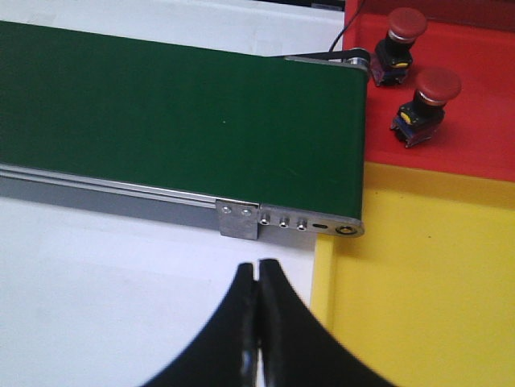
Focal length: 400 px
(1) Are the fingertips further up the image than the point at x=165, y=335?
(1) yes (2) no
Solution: (1) yes
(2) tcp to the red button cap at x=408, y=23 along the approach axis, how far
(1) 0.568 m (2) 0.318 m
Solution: (2) 0.318 m
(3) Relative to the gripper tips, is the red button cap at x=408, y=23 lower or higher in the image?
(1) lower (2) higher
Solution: (2) higher
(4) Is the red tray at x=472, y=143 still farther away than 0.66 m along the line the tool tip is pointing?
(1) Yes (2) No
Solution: (2) No
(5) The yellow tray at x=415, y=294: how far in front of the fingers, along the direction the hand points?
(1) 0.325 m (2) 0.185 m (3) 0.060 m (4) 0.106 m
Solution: (2) 0.185 m
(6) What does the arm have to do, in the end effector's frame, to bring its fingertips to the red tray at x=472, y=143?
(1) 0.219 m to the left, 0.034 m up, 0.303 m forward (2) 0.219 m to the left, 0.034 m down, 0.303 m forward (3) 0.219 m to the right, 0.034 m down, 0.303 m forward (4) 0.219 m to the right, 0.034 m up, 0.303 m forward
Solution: (3) 0.219 m to the right, 0.034 m down, 0.303 m forward
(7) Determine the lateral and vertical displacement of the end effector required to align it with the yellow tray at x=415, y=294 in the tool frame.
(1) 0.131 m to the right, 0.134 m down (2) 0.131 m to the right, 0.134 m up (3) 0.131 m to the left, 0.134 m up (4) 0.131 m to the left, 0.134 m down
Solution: (1) 0.131 m to the right, 0.134 m down
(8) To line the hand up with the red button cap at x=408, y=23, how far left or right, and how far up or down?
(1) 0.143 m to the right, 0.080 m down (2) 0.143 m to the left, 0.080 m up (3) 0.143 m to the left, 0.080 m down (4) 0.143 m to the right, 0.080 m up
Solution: (4) 0.143 m to the right, 0.080 m up
